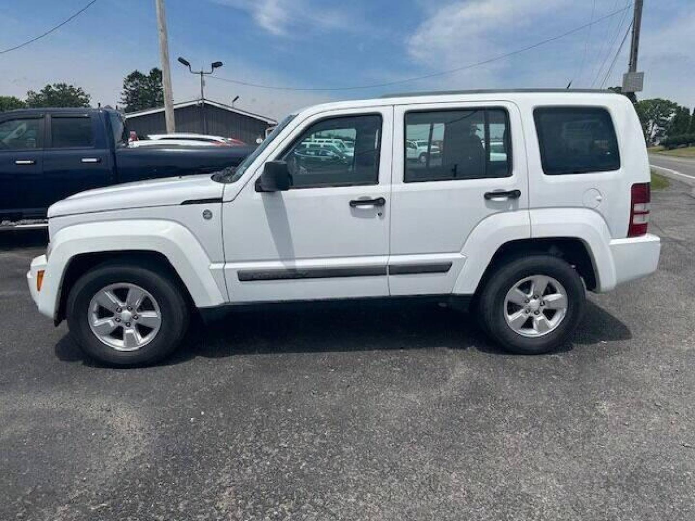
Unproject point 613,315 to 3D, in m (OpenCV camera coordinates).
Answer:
(2.53, 0.52, 4.88)

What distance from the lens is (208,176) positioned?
4.50 m

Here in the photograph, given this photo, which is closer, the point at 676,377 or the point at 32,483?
the point at 32,483

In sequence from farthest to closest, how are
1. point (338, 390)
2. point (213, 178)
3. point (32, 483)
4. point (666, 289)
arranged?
1. point (666, 289)
2. point (213, 178)
3. point (338, 390)
4. point (32, 483)

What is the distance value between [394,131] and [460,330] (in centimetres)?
188

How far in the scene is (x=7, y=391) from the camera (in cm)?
356

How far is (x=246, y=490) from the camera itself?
254 cm

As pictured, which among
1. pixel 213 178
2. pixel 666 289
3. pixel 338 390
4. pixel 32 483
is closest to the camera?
pixel 32 483

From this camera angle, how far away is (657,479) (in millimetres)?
2574

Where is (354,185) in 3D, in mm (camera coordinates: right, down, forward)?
(51, -552, 3770)

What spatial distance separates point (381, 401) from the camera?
334 cm

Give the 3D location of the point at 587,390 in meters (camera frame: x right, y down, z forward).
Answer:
(1.62, 0.88, 3.46)

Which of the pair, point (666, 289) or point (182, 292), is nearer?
point (182, 292)

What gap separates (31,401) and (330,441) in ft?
6.80

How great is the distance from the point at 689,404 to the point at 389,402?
1.90m

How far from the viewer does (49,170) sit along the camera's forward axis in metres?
7.58

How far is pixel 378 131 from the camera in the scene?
3.80m

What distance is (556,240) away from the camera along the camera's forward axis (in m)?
4.02

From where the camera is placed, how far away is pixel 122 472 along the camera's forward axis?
2.70m

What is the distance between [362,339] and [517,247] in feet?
4.84

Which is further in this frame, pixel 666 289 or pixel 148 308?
pixel 666 289

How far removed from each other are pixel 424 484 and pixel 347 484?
389 mm

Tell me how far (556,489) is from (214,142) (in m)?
13.5
